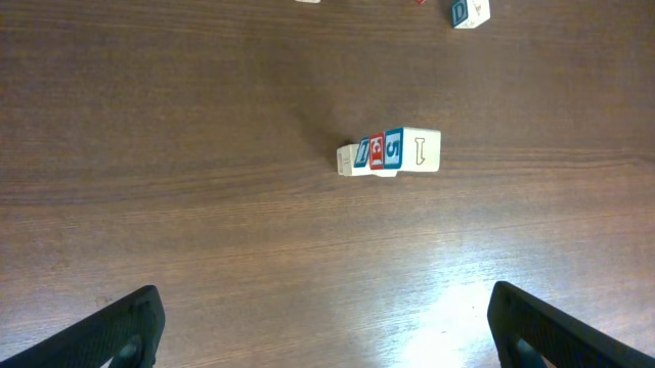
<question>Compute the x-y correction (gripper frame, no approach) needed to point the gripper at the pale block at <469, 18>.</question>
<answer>The sideways and vertical offset from the gripper's axis to the pale block at <469, 18> is 0.165 m right and 0.077 m up.</answer>
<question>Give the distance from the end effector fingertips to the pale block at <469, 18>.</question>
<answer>The separation between the fingertips and the pale block at <469, 18> measures 0.405 m.</answer>
